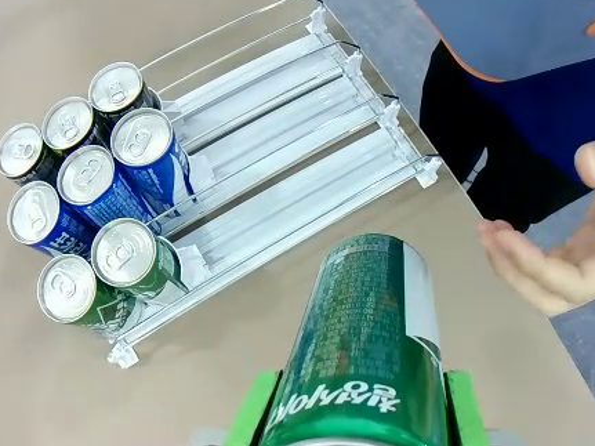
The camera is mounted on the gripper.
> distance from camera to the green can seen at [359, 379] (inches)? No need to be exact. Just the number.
4
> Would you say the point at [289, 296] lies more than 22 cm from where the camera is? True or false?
True.
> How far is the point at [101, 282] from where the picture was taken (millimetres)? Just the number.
362
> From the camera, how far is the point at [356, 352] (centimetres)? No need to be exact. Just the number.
12
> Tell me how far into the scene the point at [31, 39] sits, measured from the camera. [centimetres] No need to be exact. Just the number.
58
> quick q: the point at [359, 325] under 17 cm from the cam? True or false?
True.
